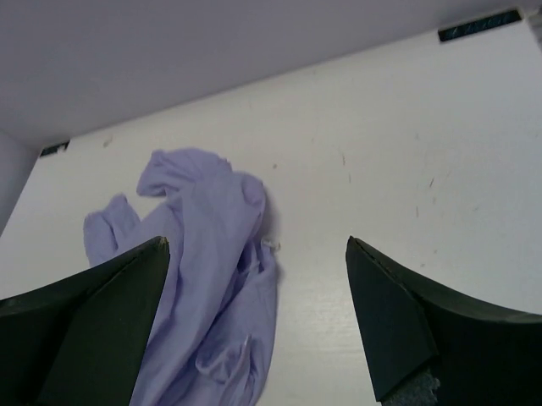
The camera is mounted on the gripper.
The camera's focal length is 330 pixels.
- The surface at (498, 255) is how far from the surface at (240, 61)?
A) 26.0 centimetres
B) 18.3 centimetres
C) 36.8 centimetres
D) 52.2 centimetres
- D)
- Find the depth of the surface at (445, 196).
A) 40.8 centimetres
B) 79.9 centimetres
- A)
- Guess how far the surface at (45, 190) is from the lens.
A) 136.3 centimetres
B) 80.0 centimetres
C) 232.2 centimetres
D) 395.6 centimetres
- B)
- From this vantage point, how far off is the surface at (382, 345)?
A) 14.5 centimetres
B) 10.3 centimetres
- B)
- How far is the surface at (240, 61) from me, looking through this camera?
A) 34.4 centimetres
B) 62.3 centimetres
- B)
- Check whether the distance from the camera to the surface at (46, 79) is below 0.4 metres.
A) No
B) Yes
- A)
